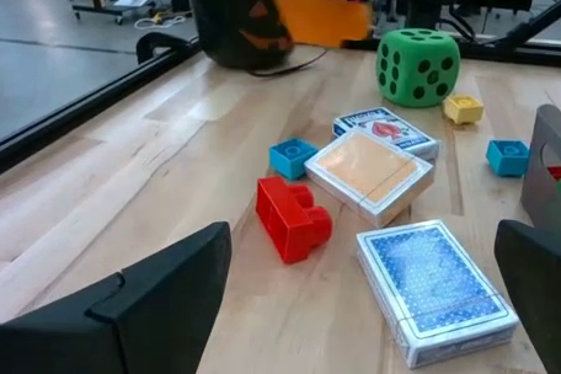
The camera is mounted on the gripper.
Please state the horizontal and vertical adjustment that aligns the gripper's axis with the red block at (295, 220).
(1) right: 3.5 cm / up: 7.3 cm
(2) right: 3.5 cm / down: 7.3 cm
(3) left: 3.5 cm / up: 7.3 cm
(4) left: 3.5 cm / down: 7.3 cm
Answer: (4) left: 3.5 cm / down: 7.3 cm
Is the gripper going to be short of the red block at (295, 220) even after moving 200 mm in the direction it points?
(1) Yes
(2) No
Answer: (2) No
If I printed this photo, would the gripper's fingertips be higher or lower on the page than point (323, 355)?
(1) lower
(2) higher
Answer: (2) higher
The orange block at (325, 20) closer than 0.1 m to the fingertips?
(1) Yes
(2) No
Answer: (2) No
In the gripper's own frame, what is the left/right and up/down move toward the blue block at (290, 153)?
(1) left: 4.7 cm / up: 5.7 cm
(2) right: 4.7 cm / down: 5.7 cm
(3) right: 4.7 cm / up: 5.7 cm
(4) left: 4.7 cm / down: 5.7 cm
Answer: (4) left: 4.7 cm / down: 5.7 cm
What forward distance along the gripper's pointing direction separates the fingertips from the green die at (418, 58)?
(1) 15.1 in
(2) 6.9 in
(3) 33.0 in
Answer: (1) 15.1 in
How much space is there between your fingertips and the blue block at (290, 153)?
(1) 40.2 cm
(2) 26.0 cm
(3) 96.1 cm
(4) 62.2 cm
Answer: (2) 26.0 cm
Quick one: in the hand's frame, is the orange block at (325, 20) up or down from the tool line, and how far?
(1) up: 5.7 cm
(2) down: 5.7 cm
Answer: (1) up: 5.7 cm
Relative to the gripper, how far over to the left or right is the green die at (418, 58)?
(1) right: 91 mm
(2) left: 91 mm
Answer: (1) right: 91 mm
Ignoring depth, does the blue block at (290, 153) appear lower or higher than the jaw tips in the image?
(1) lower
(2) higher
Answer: (2) higher
